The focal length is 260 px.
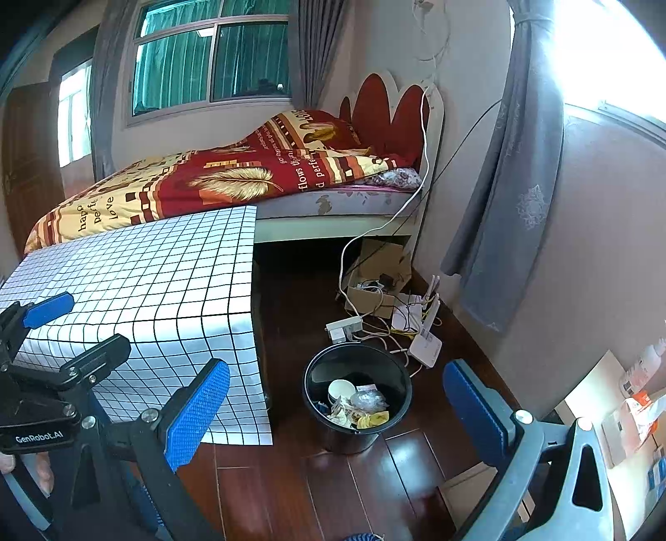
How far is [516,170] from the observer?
44.6cm

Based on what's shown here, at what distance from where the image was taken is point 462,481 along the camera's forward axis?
0.419 metres

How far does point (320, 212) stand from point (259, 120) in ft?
5.143

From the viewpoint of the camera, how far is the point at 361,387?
642mm

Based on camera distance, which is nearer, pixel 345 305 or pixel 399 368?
pixel 399 368

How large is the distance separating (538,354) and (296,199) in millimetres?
964

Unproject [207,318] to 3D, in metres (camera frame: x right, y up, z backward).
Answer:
(-0.205, -0.050, -0.371)

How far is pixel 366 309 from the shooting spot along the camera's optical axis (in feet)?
3.350

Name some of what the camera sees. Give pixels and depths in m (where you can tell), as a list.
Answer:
- black trash bin [333,437]: 0.517 m
- cardboard box [371,300]: 1.008 m
- white grid-pattern cloth [146,283]: 0.426 m
- low cabinet [595,391]
- white cup [341,389]: 0.641 m
- yellow scrap [375,418]: 0.554 m

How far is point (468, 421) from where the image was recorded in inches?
3.17

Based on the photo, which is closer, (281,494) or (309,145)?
(281,494)

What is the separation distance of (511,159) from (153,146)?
2518mm

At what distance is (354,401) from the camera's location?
57.7 centimetres

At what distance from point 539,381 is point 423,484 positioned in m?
0.459

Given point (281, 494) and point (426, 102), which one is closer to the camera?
point (281, 494)

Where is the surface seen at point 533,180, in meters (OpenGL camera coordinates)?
(0.437, 0.236, -0.402)

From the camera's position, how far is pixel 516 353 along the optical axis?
2.160ft

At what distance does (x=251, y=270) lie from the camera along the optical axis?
1.572ft
